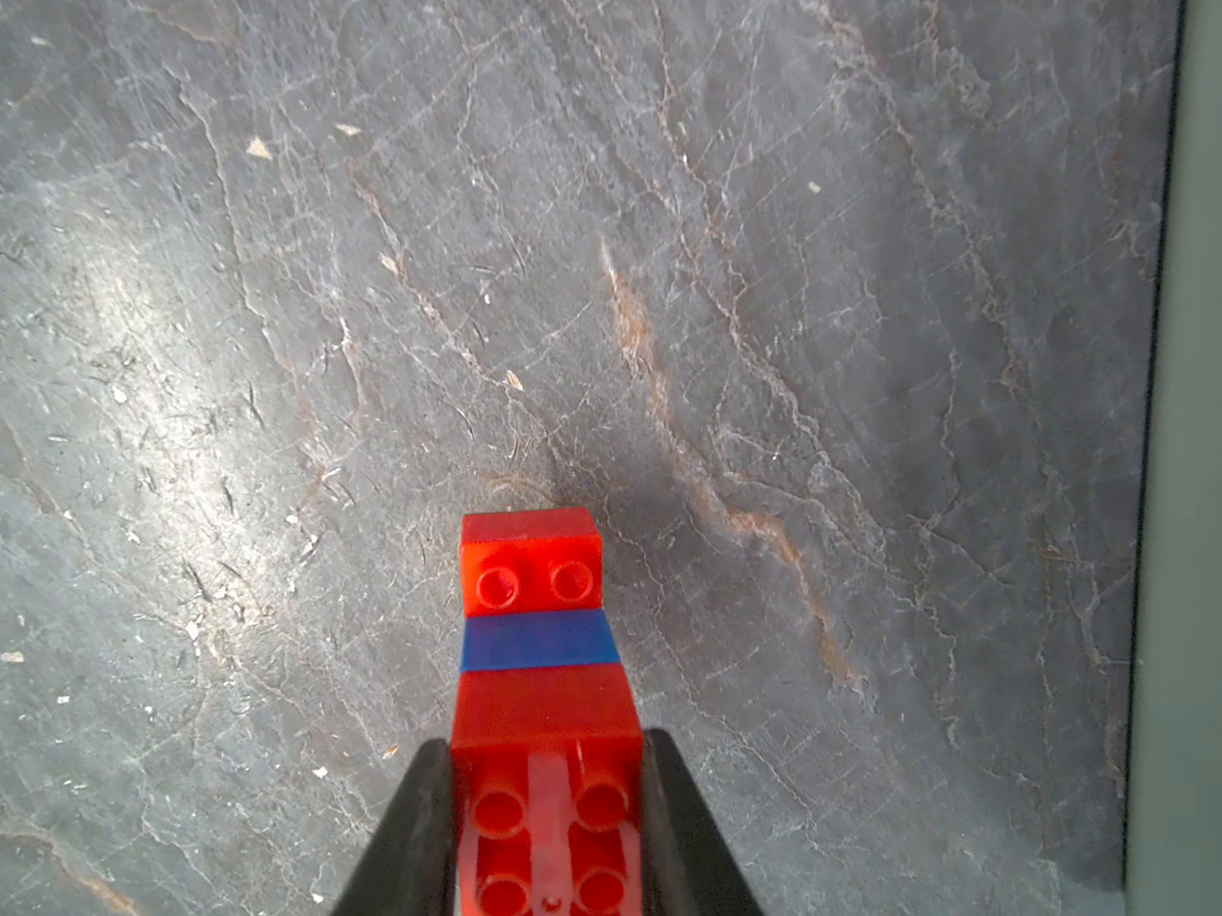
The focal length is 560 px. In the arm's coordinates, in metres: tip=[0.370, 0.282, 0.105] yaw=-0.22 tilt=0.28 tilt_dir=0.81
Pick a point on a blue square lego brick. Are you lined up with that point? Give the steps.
Blue square lego brick: pixel (567, 635)
Where the gripper would land: (545, 788)
Error right in the picture: about 0.008 m
Error up in the picture: about 0.014 m
Picture right, in the arm's axes = (cos(yaw), sin(yaw)) = (cos(-0.22), sin(-0.22)) = (0.976, -0.218)
Picture up, in the arm's axes = (-sin(yaw), cos(yaw)) = (0.218, 0.976)
Move = error right * picture right + error up * picture up = 0.008 * (0.976, -0.218) + 0.014 * (0.218, 0.976) = (0.011, 0.012) m
Target = tip + move = (0.370, 0.282) + (0.011, 0.012) = (0.381, 0.294) m
Distance to move = sqrt(0.011^2 + 0.012^2) = 0.016 m
Lined up (within 0.02 m)? 0.016 < 0.02, so yes
